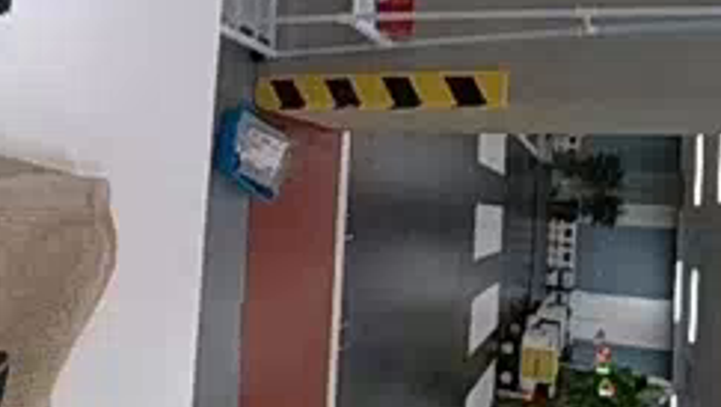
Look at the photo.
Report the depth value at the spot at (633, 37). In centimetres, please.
The camera is 175.2 cm from the spot at (633, 37).
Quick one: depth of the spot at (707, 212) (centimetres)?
Around 1077.7 cm.
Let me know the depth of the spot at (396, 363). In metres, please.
3.988 m from the camera.
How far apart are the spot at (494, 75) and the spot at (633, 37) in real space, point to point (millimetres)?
I'd say 353 mm.
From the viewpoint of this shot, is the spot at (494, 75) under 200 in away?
yes
